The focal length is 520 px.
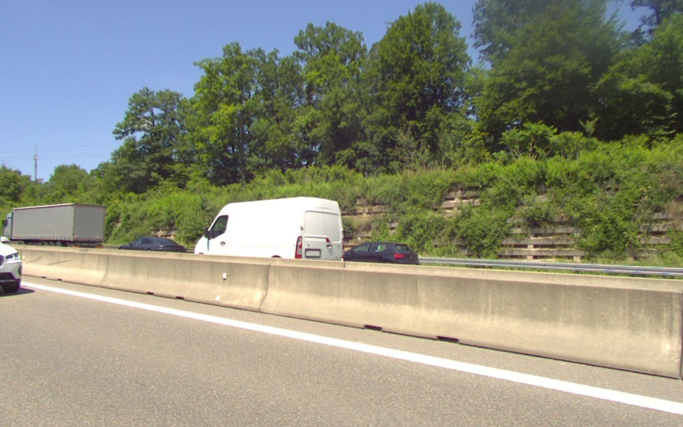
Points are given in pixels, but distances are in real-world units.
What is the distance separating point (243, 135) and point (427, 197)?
43.1 metres

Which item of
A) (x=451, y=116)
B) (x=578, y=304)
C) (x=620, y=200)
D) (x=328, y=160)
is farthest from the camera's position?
(x=328, y=160)

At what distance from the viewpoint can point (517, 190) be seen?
1184 inches

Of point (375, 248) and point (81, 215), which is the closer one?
point (375, 248)

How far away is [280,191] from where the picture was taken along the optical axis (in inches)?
1698

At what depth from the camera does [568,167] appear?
94.0ft

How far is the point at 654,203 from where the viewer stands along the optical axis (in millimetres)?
25352

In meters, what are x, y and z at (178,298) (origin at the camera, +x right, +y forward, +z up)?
(-3.31, 10.35, -1.68)

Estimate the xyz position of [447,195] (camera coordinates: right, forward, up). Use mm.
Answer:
(6710, 33159, 1109)

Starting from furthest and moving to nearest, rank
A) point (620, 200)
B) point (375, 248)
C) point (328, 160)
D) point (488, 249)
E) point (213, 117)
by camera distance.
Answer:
1. point (213, 117)
2. point (328, 160)
3. point (488, 249)
4. point (620, 200)
5. point (375, 248)

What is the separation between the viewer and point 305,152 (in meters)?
63.2

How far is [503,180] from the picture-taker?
3074 cm

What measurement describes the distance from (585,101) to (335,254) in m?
36.4

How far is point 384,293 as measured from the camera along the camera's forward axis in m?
7.34

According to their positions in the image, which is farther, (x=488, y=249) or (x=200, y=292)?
(x=488, y=249)

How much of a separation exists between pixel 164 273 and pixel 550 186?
937 inches

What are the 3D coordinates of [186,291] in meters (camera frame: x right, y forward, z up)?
(-3.13, 10.28, -1.53)

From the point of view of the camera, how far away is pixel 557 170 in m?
29.0

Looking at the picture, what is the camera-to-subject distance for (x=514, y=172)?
3053 cm

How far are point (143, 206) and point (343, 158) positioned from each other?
23312 mm

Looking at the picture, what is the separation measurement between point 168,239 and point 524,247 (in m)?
35.8

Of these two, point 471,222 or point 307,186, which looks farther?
point 307,186

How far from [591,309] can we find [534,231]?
966 inches
